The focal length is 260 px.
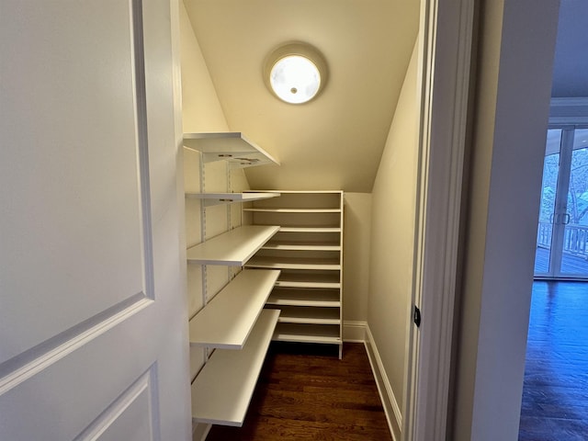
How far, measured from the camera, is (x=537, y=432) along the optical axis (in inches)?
59.8

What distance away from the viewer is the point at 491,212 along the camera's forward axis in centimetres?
63

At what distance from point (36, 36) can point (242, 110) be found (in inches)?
55.2

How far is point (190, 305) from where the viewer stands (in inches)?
51.2

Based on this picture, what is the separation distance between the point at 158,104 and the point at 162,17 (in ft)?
0.80

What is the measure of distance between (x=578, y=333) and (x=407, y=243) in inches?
107

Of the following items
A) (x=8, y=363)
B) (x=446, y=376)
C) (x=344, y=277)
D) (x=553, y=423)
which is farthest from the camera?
(x=344, y=277)

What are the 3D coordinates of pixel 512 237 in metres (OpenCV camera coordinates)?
(0.52, 0.04, 0.63)

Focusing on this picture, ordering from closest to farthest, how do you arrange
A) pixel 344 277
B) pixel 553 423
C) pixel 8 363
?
1. pixel 8 363
2. pixel 553 423
3. pixel 344 277

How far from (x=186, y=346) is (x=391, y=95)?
5.56 feet

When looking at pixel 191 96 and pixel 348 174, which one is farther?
pixel 348 174

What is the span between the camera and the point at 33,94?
40cm

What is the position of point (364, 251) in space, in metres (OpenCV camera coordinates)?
(0.66, 0.29, 2.47)

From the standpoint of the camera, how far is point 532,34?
1.91 feet

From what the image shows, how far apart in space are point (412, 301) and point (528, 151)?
0.50 metres

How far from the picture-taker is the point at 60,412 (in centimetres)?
44

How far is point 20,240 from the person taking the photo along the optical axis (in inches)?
15.1

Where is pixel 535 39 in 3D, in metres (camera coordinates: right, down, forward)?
(0.53, -0.40, 0.58)

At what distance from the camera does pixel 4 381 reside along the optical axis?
357 millimetres

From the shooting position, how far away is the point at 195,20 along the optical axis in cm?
132

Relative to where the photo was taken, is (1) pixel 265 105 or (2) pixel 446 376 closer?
(2) pixel 446 376

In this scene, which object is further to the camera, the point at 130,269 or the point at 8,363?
the point at 130,269

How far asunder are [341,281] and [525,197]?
1635 millimetres
